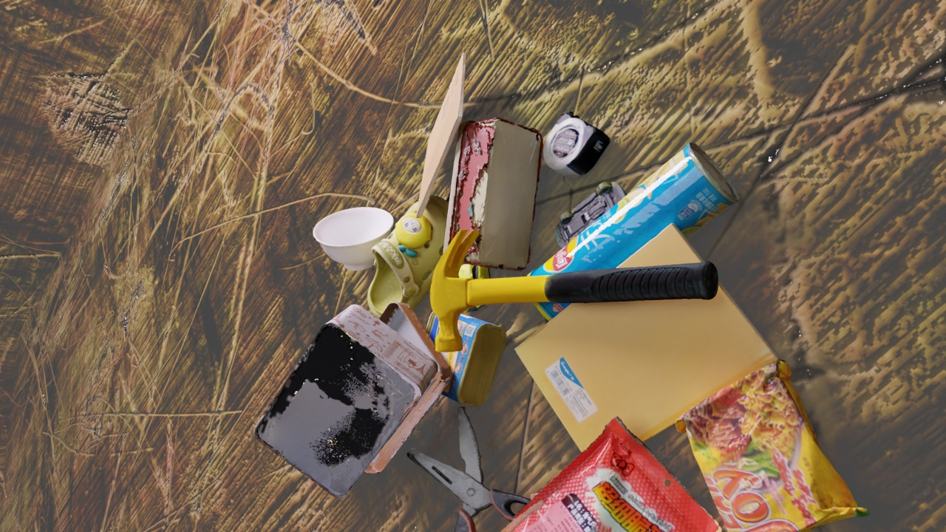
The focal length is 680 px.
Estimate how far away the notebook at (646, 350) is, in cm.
62.5
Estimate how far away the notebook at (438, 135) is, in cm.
88.4
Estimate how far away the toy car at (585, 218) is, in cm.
71.6
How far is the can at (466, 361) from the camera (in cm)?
79.8
